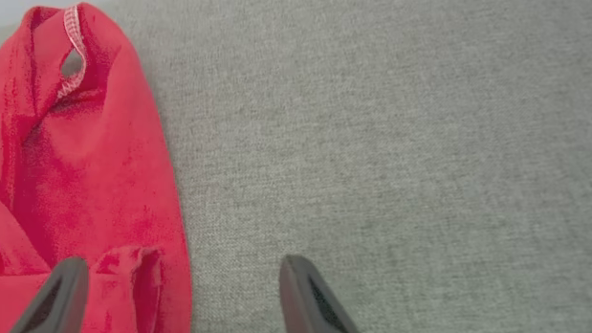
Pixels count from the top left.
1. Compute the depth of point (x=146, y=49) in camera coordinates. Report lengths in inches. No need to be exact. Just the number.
10
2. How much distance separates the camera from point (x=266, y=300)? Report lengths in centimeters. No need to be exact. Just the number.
16
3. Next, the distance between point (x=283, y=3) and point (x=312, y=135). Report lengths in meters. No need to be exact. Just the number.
0.10
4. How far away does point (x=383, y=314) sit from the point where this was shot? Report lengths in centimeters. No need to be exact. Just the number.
16
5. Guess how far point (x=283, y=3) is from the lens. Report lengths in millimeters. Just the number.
265
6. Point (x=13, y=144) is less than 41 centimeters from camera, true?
Yes
